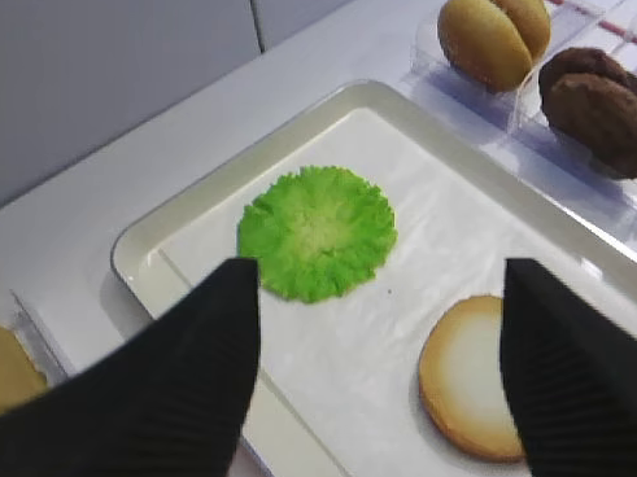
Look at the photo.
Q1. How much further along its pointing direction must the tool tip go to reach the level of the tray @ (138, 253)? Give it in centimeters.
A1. 30.1 cm or so.

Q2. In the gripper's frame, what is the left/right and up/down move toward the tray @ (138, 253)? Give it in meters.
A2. Move the gripper 0.171 m to the left and 0.163 m down.

